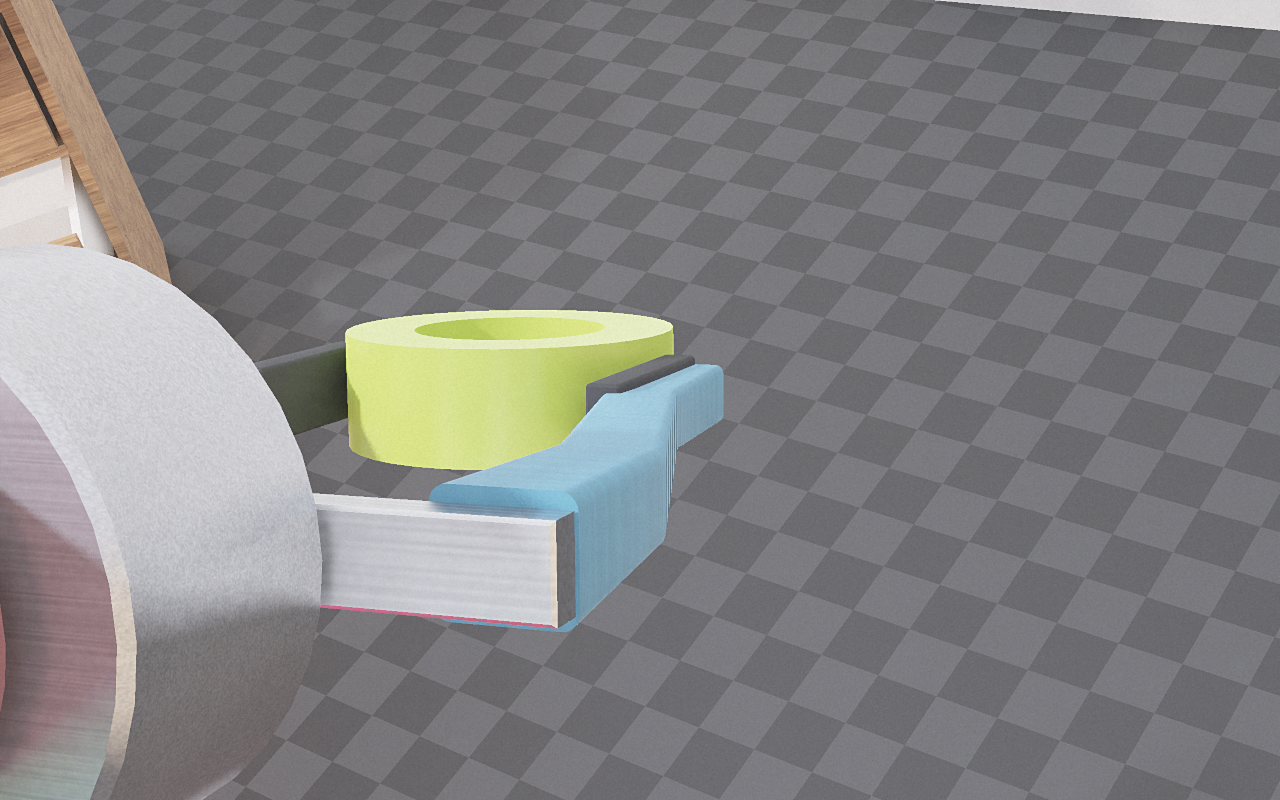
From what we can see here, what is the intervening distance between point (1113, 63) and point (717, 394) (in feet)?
6.224

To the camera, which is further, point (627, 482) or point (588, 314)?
point (588, 314)

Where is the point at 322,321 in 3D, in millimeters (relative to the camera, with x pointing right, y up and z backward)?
(-321, 79, -2088)

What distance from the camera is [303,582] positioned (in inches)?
8.55

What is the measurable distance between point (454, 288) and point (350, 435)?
1.751 meters

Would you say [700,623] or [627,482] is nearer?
[627,482]

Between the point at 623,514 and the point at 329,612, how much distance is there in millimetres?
1573

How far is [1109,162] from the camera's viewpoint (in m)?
2.012

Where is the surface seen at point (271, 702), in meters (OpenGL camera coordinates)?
(-0.039, -0.032, -0.218)

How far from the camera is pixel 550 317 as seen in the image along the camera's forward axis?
36.0 centimetres

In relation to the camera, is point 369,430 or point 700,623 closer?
point 369,430

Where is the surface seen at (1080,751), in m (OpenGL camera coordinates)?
(0.321, -0.257, -1.505)

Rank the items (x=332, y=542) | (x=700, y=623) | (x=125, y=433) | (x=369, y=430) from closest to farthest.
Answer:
(x=125, y=433), (x=332, y=542), (x=369, y=430), (x=700, y=623)

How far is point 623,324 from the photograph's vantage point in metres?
0.349

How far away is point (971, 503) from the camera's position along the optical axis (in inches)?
67.41

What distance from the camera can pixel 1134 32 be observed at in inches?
85.29

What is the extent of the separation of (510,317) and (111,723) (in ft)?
0.588

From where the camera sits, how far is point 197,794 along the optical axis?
0.716ft

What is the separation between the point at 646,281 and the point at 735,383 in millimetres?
191

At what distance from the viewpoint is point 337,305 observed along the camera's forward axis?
210.3 cm

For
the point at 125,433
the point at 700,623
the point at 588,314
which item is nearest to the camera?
the point at 125,433

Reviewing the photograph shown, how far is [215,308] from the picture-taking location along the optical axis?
2143 mm

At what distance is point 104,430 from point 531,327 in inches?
6.78
